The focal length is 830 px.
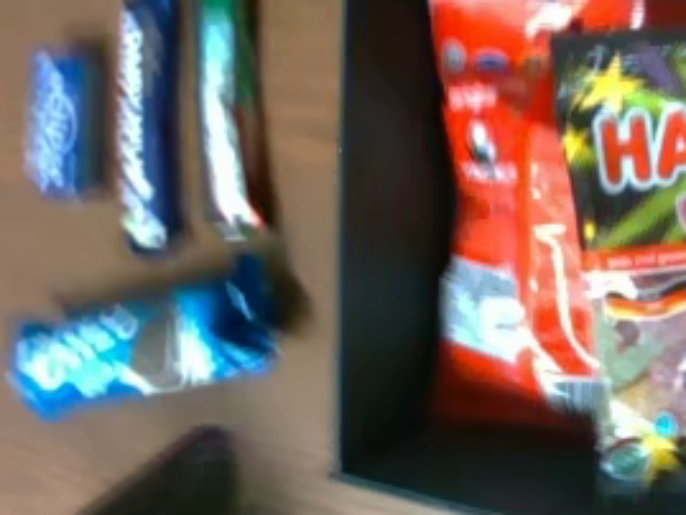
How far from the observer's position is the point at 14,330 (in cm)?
54.0

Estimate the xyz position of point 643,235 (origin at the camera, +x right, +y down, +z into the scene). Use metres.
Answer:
(0.091, -0.006, 0.241)

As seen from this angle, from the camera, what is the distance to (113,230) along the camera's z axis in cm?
47.5

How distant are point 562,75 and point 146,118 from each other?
0.244 meters

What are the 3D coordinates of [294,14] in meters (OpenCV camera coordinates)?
(-0.022, -0.113, 0.385)

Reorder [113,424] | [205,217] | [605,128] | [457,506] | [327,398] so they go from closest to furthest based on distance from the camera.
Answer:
[605,128]
[457,506]
[327,398]
[205,217]
[113,424]

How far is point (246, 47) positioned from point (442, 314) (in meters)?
0.164

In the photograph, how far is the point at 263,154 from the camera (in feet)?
1.323

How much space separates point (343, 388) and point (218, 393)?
0.532ft

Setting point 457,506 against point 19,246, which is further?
point 19,246

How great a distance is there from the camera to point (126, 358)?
41.2 centimetres

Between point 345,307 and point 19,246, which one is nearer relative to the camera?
point 345,307

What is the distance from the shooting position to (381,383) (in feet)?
0.993

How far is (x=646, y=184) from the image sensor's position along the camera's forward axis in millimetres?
239

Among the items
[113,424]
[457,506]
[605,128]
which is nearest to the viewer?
[605,128]

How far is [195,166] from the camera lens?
431 mm

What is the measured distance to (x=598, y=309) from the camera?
0.815 feet

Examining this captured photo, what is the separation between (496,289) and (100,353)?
21.5 centimetres

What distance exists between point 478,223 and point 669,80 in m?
0.091

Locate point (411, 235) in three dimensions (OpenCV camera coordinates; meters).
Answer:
(0.026, -0.008, 0.302)

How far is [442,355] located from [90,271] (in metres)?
0.248

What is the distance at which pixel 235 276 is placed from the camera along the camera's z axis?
388mm

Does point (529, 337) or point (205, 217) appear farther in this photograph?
point (205, 217)
